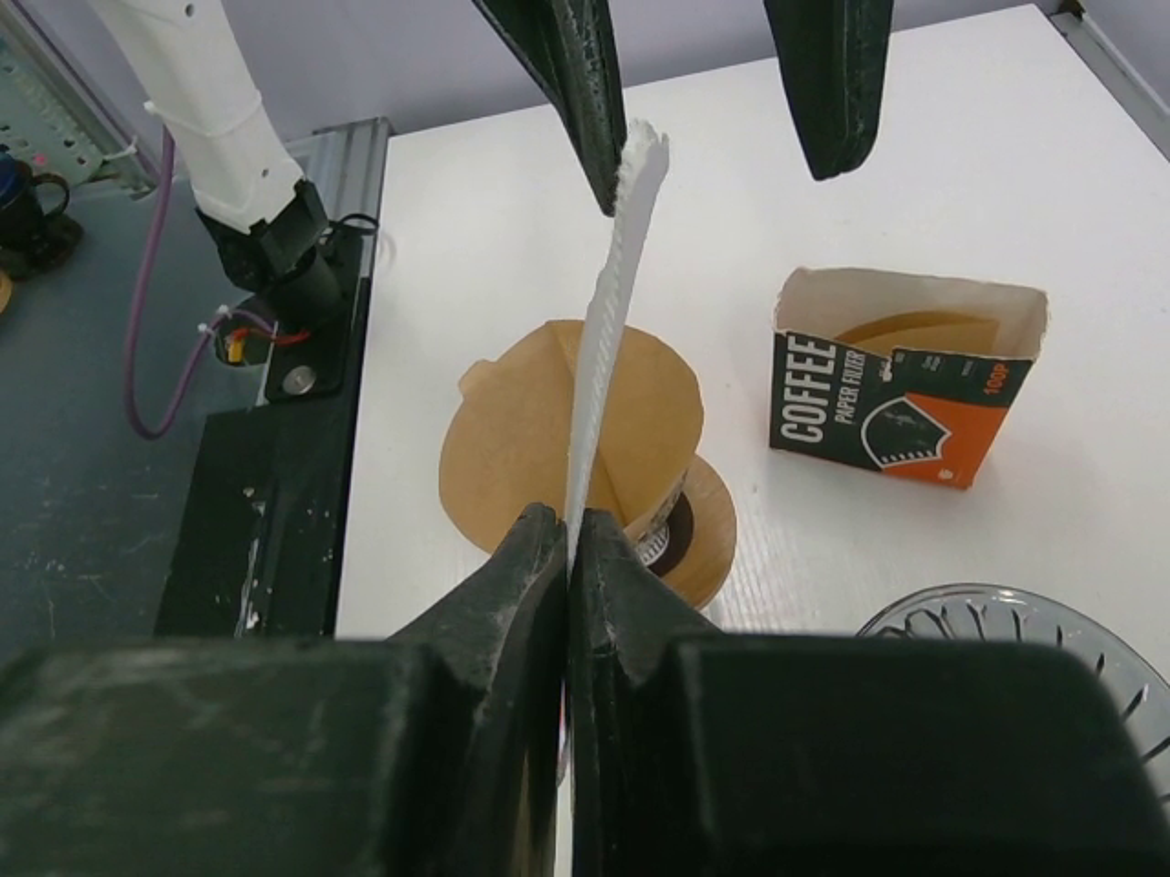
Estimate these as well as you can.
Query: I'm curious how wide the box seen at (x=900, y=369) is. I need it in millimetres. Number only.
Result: 130
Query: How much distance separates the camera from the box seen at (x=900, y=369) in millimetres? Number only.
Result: 397
